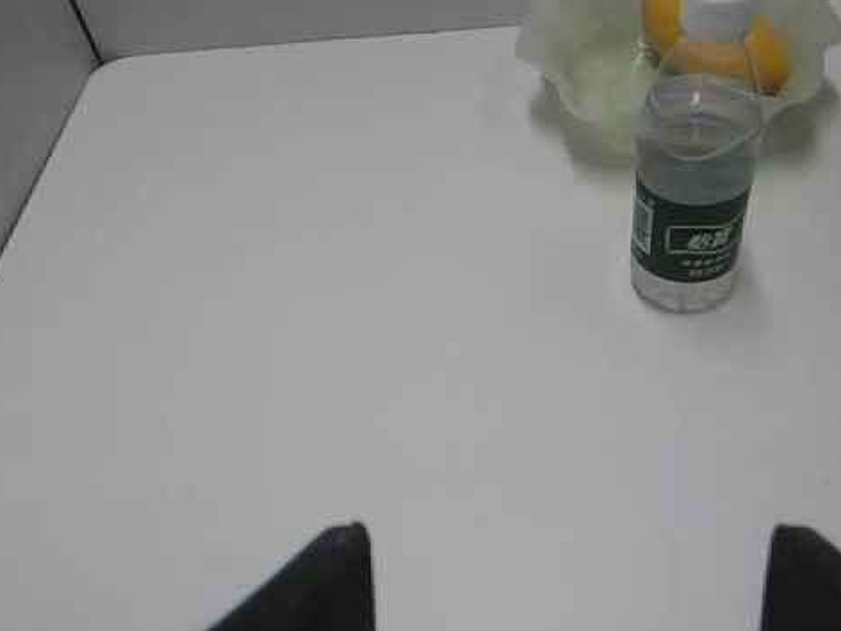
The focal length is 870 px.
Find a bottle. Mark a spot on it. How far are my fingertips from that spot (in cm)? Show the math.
Where the fingertips would meet: pixel (565, 613), depth: about 12.0 cm
Bottle: pixel (701, 116), depth: about 39.5 cm
Forward = object depth - fingertip depth = 39.5 - 12.0 = 27.5 cm
Right of the fingertips: about 6.7 cm
Down from the fingertips: about -14.2 cm
Straight-line distance = sqrt(forward^2 + right^2 + down^2) = sqrt(27.5^2 + 6.7^2 + (-14.2)^2) = 31.7 cm
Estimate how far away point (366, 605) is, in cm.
11.6
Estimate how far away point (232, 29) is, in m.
0.672
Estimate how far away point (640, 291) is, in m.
0.485
